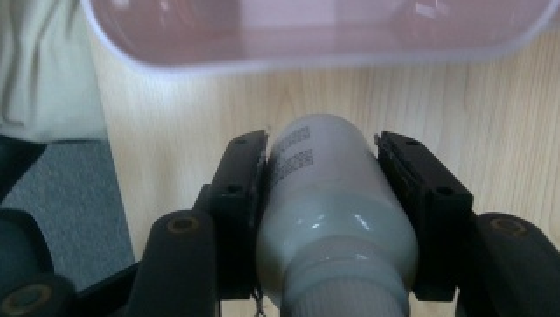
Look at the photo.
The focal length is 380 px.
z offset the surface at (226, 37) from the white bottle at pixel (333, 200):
17 cm
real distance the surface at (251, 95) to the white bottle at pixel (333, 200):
20 cm
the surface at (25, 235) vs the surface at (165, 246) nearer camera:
the surface at (165, 246)
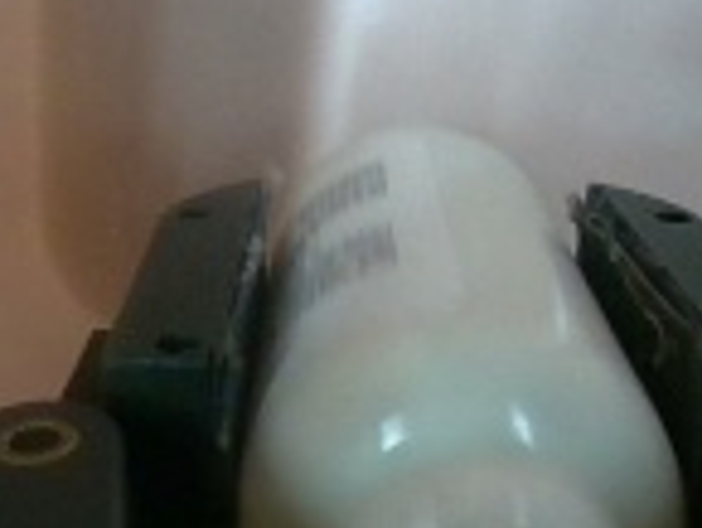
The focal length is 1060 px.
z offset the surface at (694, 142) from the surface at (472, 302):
5 cm
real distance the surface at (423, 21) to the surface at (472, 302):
6 cm
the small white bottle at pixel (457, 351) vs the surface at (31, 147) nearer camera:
the small white bottle at pixel (457, 351)
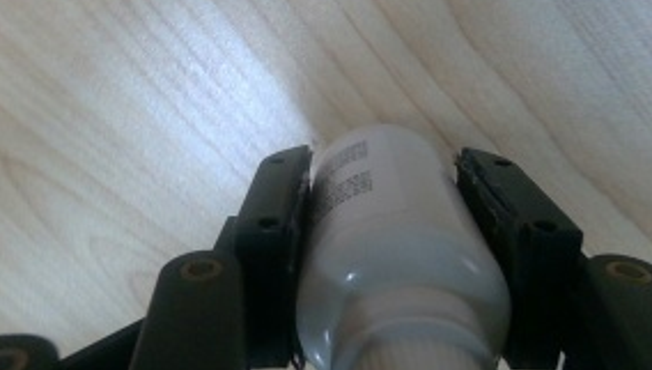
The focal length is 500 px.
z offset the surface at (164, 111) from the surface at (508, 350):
5 cm
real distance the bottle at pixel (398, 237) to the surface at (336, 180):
2 cm
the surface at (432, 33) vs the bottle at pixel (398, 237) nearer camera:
the bottle at pixel (398, 237)
